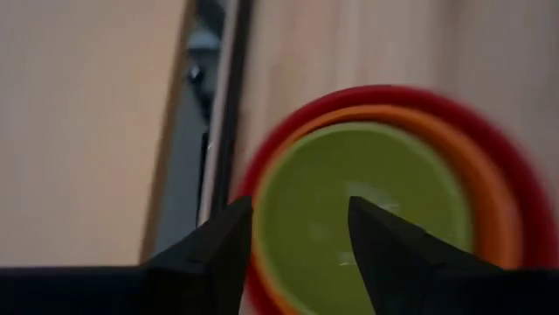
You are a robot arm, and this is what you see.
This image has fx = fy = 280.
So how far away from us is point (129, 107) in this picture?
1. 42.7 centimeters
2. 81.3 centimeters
1
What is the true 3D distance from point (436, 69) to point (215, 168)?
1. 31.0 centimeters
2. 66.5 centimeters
1
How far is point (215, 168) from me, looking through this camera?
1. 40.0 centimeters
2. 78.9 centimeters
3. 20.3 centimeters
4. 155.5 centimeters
1
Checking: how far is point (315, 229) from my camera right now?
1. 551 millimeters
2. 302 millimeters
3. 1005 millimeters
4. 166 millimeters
2
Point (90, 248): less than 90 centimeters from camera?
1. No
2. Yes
2
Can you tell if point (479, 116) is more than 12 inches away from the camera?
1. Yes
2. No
2
